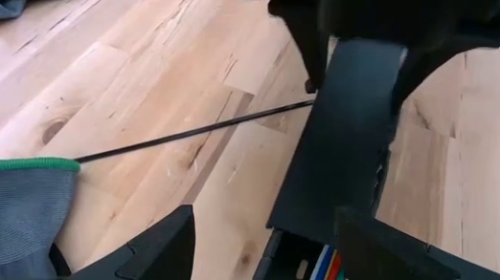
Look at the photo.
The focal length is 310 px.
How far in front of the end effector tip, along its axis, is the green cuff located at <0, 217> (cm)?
7.4 cm
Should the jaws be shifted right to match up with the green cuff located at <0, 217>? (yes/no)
no
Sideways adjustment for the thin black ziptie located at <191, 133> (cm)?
left: 5.2 cm
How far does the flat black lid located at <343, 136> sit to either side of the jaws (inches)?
right: 2.1 in
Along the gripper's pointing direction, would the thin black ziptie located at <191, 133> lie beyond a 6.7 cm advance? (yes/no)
yes
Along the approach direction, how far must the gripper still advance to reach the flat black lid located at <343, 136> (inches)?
3.7 in
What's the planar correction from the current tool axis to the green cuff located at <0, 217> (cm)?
left: 16.2 cm, then down: 4.0 cm
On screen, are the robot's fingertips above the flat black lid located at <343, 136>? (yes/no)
no
